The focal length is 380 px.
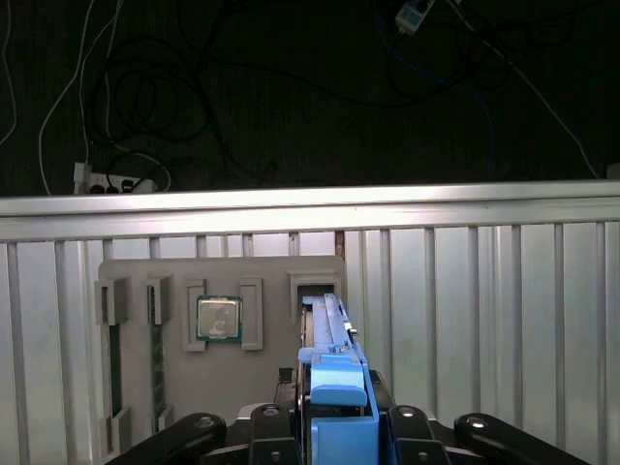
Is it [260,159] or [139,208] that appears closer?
[139,208]

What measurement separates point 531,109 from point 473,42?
0.28 metres

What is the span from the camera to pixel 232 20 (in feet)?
3.73

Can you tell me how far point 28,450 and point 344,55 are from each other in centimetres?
116.1

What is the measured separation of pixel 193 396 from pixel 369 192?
23.3 centimetres

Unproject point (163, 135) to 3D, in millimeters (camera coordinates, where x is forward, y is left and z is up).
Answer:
(1147, 442, 308)

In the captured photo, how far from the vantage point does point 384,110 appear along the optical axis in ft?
3.83

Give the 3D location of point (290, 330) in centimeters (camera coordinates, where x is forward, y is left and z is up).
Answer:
(32.6, 1.7, -7.9)

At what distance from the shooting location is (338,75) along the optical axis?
3.799ft

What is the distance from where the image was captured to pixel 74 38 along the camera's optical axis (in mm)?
1134

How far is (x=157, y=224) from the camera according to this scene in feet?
1.08

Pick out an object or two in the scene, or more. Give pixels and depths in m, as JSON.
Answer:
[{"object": "disk", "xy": [327, 325], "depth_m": 0.193}]

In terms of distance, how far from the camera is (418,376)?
34.3 centimetres

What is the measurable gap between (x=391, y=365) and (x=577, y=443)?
0.629 ft

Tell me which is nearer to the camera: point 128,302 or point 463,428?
point 463,428

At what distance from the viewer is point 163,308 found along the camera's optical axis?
1.001 feet

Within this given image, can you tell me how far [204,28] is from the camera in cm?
113.6
